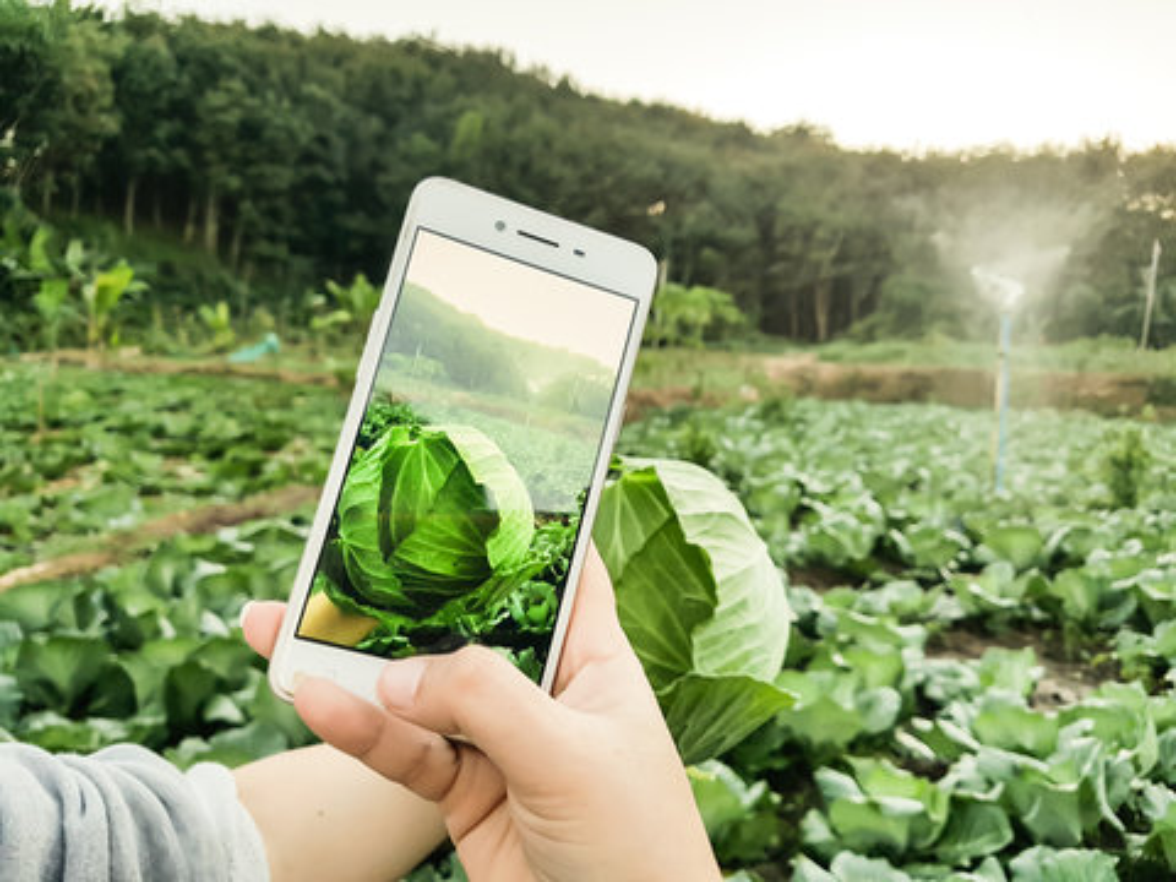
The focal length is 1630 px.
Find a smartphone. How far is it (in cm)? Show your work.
Position in the image: (471, 444)
Edge pixels: (373, 694), (554, 219)
Apparent span = √((554 - 373)² + (694 - 219)²) = 508 px
Real span ≈ 13.9 cm
Distance from the camera = focal length × real span / apparent span = 1630 × 13.9 / 508 = 44.6 cm
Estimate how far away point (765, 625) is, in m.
0.541
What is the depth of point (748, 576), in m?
0.529
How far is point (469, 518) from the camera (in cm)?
41.9
